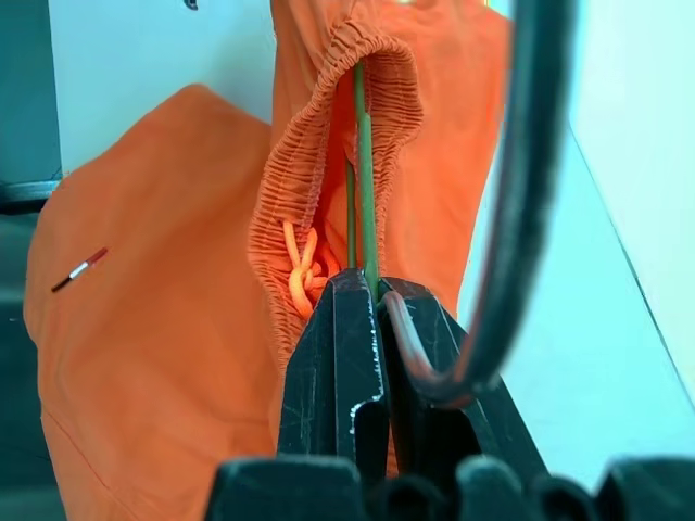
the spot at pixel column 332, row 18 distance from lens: 11 cm
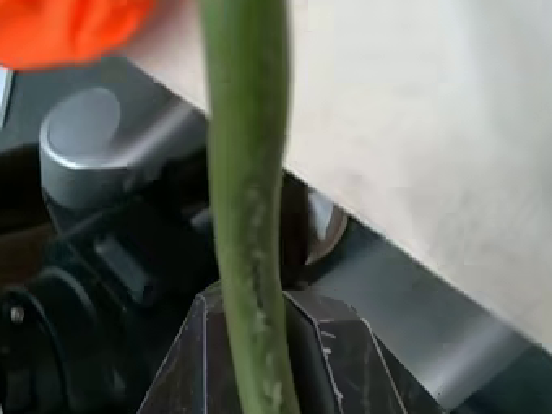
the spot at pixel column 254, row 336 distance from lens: 6 cm
